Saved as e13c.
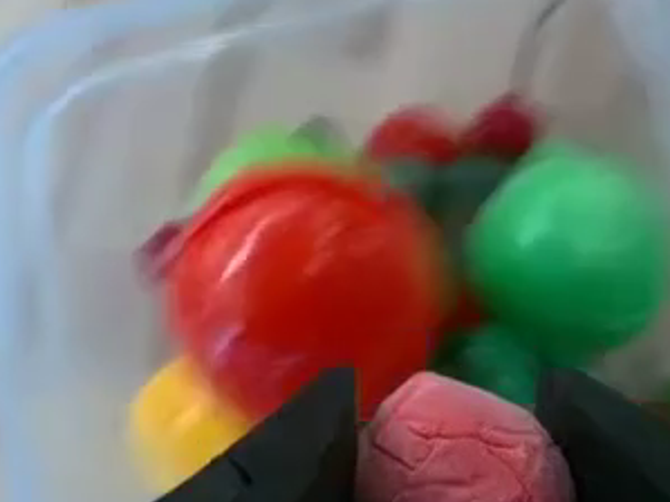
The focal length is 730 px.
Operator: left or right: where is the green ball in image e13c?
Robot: right
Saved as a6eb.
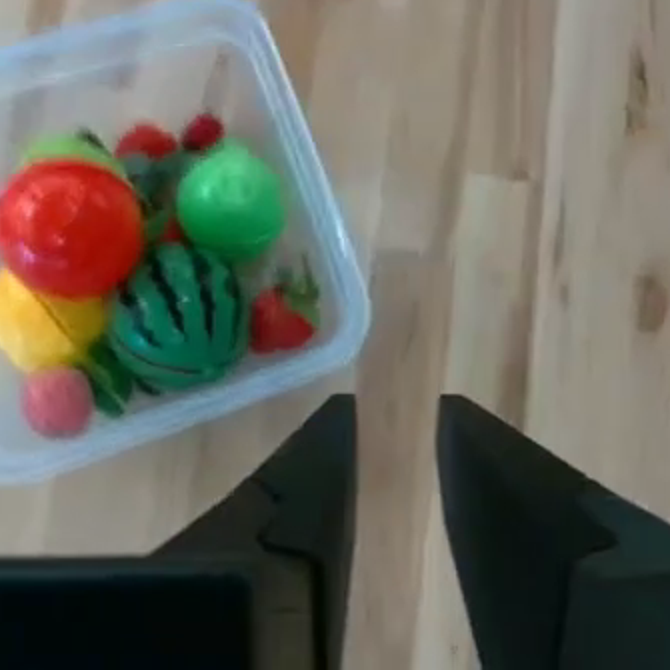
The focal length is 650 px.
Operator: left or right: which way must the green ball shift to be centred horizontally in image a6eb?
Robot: right
